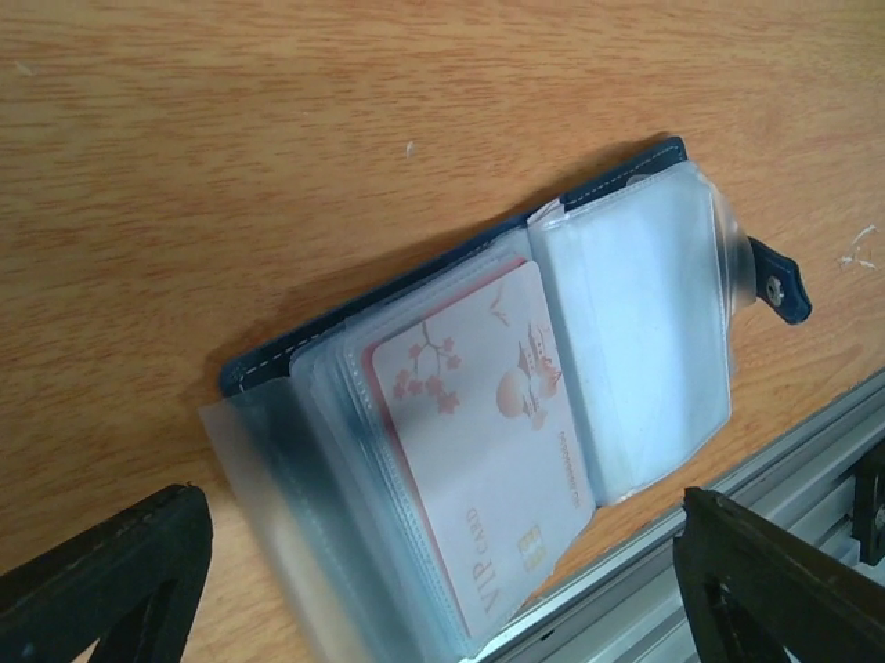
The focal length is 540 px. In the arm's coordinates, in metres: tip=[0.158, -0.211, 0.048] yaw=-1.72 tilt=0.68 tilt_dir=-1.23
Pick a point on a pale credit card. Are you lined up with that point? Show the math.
Pale credit card: pixel (479, 442)
Going straight down, the gripper lands at: (376, 472)
Error right in the image ≈ 0.028 m
Error up in the image ≈ 0.001 m
Image right, in the arm's axes = (cos(yaw), sin(yaw)) = (cos(-1.72), sin(-1.72)) = (-0.149, -0.989)
Image up, in the arm's axes = (-sin(yaw), cos(yaw)) = (0.989, -0.149)
Move = error right * image right + error up * image up = 0.028 * (-0.149, -0.989) + 0.001 * (0.989, -0.149) = (-0.003, -0.028) m
New position = tip + move = (0.158, -0.211) + (-0.003, -0.028) = (0.155, -0.239) m
Length of the move = sqrt((-0.003)^2 + (-0.028)^2) = 0.028 m
Lined up (within 0.02 m)? 0.028 >= 0.02, so no
